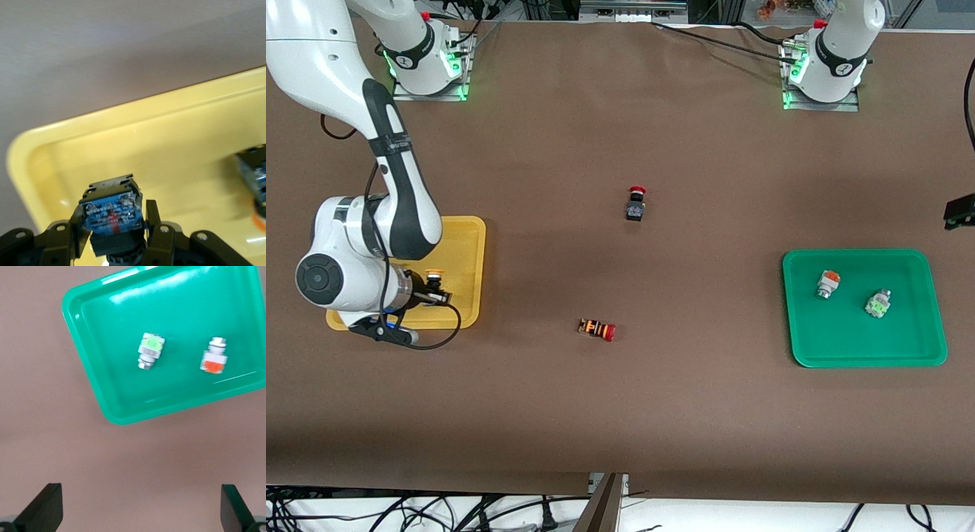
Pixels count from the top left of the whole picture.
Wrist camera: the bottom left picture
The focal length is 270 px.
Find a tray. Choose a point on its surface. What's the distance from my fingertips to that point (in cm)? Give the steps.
Where the fingertips would meet: at (142, 490), depth ≈ 16.4 cm
Tray: at (108, 310), depth ≈ 48.5 cm
Forward = object depth − fingertip depth = 48.5 − 16.4 = 32.1 cm
Right of the fingertips ≈ -8.2 cm
Down from the fingertips ≈ -20.4 cm
Total distance = √(forward² + right² + down²) = √(32.1² + (-8.2)² + (-20.4)²) = 38.9 cm
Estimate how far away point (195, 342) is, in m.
0.50
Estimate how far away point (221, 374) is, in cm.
51.3
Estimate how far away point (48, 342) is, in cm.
50.9
